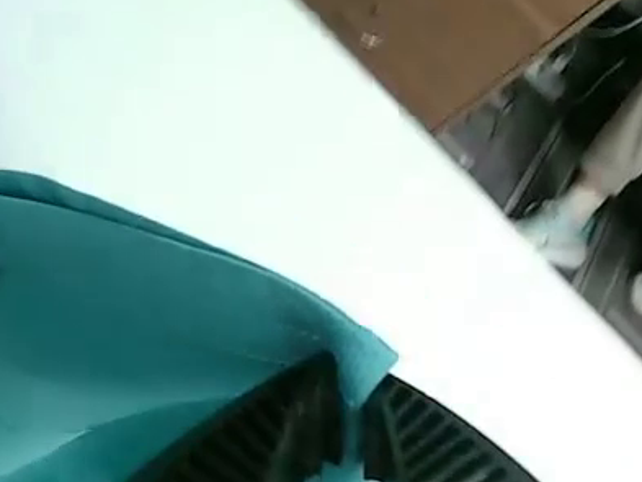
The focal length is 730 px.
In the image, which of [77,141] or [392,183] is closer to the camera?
[77,141]

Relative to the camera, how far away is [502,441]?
46.4cm

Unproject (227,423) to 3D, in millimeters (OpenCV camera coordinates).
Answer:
(-14, 28, 114)

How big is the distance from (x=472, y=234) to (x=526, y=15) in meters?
0.884

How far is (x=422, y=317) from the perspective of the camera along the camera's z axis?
0.473 meters

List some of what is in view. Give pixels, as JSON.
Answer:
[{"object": "teal shirt", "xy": [97, 355]}]

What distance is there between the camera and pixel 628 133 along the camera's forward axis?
1419 mm

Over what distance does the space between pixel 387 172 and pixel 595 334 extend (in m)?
0.204

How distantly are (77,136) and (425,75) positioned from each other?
3.726 feet

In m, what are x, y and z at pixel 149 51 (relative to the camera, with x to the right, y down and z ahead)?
(-0.101, -0.112, 0.454)

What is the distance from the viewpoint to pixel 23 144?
39.6 centimetres

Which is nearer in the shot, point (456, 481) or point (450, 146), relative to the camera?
point (456, 481)

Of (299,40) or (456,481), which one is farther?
(299,40)

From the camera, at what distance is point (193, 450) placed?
10.8 centimetres

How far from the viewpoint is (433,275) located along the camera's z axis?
0.491 metres

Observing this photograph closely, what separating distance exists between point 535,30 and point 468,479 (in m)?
1.305

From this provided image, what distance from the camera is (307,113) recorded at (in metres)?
0.493

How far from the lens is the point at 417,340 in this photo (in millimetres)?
463
